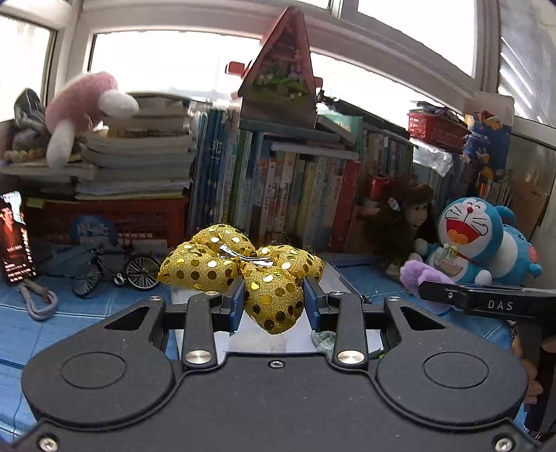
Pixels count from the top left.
What's farther from the viewpoint: the spot at pixel (414,232) or the blue worktop at pixel (104,306)? Tell me briefly. The more distant is the spot at pixel (414,232).
What's farther from the viewpoint: the spot at pixel (408,42) or the spot at pixel (309,53)? Tell me briefly. The more distant is the spot at pixel (408,42).
What's farther from the viewpoint: the spot at pixel (396,267) or the spot at pixel (203,407)? Tell me briefly. The more distant is the spot at pixel (396,267).
How far away does the spot at pixel (417,35) sit from the point where this was shot? In millimeters, please. Tell me briefly. Approximately 596 millimetres.
From this vantage point, how far off is the spot at pixel (349,218)? In millimeters, please. Tell me briefly. It's 596 millimetres away.
